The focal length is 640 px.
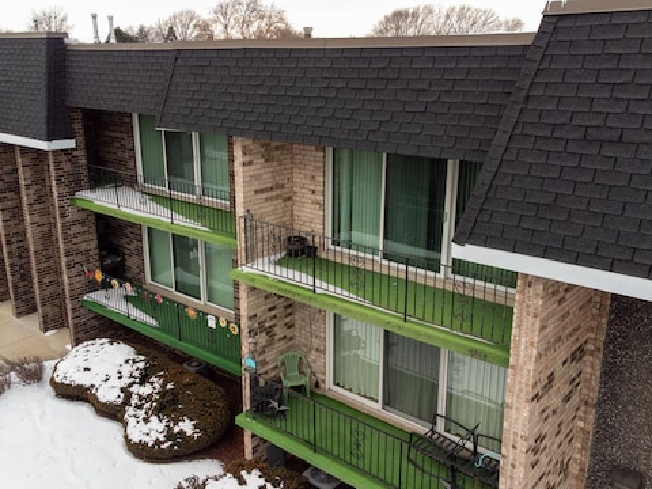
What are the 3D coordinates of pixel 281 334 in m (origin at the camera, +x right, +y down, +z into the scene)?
(-0.71, 1.44, 10.23)

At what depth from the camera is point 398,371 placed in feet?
30.5

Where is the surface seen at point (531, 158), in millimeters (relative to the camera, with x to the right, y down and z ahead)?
(1857, -779, 5858)

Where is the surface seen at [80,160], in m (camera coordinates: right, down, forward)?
(-5.26, -1.79, 13.64)

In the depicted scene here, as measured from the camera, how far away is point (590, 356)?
7.31 metres

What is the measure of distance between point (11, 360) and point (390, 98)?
11.1m

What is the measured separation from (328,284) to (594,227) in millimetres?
4111

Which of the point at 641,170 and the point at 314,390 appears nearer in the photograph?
the point at 641,170

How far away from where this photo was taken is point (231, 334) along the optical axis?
11388mm

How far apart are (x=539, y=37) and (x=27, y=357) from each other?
12.6 m

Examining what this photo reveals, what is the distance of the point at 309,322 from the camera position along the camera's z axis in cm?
1022

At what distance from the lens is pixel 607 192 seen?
215 inches

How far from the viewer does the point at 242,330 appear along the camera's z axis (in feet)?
32.1

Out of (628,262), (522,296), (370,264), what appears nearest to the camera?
(628,262)

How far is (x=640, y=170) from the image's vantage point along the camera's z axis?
5375mm

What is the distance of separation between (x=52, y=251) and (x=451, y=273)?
10439 millimetres

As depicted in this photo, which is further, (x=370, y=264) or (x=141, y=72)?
(x=141, y=72)

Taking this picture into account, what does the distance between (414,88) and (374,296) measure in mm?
2688

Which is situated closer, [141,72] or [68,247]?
[141,72]

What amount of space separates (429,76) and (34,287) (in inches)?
466

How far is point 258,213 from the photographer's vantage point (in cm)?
953

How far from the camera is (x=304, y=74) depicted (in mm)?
8425

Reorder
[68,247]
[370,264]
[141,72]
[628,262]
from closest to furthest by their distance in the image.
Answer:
[628,262], [370,264], [141,72], [68,247]
